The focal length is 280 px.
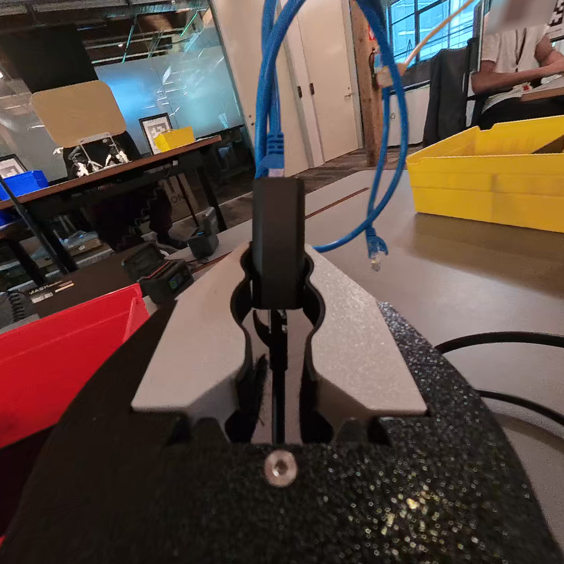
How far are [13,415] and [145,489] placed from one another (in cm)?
38.7

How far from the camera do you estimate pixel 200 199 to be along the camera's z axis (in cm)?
398.4

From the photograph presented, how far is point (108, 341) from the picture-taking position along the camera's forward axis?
315 millimetres

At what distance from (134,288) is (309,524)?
30.7 centimetres

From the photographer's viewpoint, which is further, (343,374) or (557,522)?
(557,522)

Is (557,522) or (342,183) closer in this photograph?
(557,522)

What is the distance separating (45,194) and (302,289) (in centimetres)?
172.2

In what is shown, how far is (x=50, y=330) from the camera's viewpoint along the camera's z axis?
295 mm

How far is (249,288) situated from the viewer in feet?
0.35

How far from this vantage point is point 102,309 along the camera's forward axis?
0.30 m

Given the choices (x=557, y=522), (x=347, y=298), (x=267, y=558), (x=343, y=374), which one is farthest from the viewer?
(x=557, y=522)

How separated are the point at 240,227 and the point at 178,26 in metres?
3.94

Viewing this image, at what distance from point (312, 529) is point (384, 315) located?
61 mm

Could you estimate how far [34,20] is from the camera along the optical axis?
8.501ft

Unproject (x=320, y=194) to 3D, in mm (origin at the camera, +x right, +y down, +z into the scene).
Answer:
(113, -260, 808)

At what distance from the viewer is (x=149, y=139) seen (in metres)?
2.32

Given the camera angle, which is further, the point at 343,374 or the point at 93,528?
the point at 343,374

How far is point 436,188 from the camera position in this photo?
46.5cm

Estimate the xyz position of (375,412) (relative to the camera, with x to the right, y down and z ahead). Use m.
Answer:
(0.021, 0.029, 0.064)

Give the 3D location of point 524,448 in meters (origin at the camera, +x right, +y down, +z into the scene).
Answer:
(0.155, 0.104, 0.184)

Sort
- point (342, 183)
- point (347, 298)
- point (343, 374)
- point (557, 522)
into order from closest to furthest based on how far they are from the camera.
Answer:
point (343, 374), point (347, 298), point (557, 522), point (342, 183)

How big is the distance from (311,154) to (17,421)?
4891 mm

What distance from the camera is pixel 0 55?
2526 millimetres
